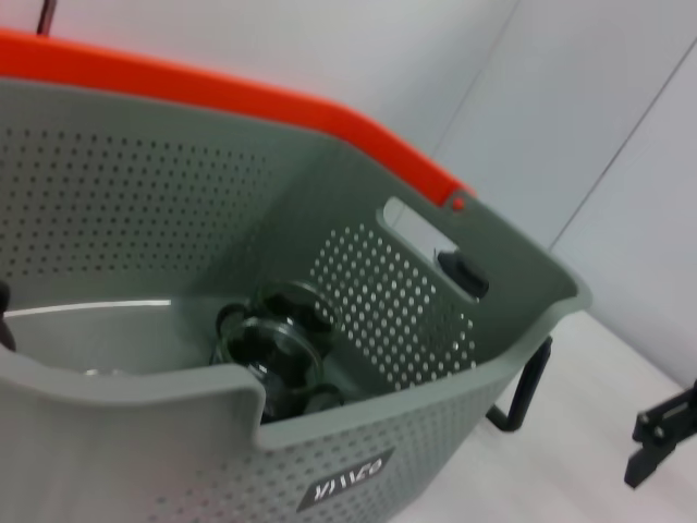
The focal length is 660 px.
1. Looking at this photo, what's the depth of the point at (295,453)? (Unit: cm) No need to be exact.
26 centimeters.
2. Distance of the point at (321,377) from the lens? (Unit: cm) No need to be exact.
45 centimeters.
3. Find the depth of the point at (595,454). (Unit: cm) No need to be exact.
64 centimeters.
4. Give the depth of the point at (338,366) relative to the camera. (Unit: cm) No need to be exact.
55 centimeters.
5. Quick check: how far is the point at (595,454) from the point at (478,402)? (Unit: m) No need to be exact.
0.31 meters.
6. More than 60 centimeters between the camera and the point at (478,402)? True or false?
False.
